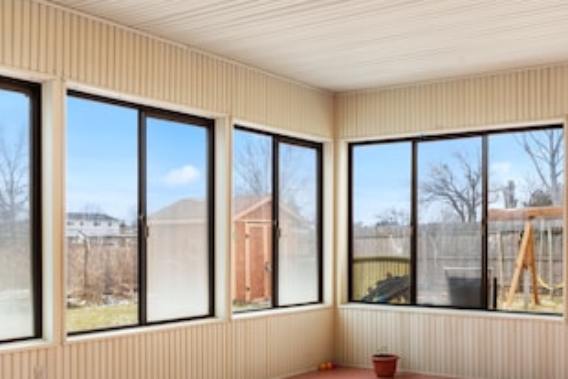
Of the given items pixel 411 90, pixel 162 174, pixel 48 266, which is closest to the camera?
pixel 48 266

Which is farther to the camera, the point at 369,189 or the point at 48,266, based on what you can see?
the point at 369,189

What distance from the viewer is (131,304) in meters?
5.51

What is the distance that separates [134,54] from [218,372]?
9.18ft

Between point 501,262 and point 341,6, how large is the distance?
3.14 metres

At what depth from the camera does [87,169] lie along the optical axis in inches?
211

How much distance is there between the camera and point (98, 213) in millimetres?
5361

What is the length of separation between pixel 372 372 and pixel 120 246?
9.79ft

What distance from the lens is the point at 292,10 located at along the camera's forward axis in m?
4.94

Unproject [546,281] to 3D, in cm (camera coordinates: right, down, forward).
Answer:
(254, 88, 612)

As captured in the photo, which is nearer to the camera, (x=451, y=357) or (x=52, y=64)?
(x=52, y=64)

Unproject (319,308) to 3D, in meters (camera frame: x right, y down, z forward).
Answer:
(0.40, 1.31, 7.20)

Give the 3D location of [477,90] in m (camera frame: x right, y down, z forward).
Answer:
(1.93, -0.98, 6.57)

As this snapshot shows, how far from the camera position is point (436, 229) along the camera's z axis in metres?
6.92

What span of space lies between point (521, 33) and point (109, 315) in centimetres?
394

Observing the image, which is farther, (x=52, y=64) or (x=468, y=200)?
(x=468, y=200)

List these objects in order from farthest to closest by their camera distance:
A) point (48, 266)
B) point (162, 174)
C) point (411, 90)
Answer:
point (411, 90) > point (162, 174) > point (48, 266)

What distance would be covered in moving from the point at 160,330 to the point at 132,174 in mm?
1290

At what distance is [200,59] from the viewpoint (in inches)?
238

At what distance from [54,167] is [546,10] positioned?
366 centimetres

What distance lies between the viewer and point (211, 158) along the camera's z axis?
6.27 m

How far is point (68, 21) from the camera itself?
5.10 metres

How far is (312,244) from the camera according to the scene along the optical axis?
7401 millimetres
